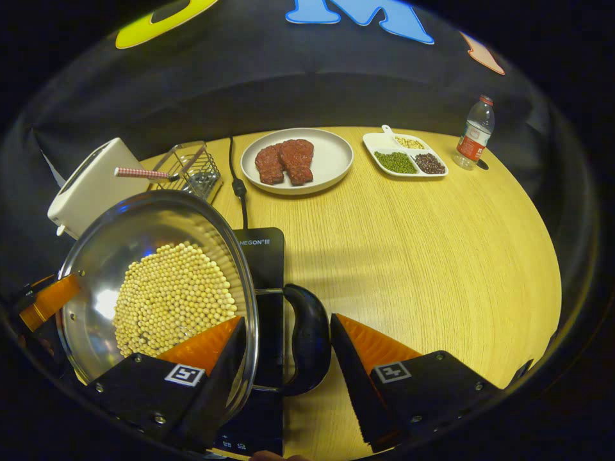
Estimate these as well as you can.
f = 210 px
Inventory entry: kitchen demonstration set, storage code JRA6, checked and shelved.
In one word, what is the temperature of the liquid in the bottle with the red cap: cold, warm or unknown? Unknown
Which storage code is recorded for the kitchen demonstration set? Storage code JRA6
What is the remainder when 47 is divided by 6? The remainder when 47 is divided by 6 is 5.
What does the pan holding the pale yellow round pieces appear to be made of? The pan appears to be made of shiny metal, with a black handle.
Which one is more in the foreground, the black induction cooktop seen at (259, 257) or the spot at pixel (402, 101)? black induction cooktop seen at (259, 257)
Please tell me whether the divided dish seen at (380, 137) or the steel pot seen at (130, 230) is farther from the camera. divided dish
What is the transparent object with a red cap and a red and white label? A plastic bottle
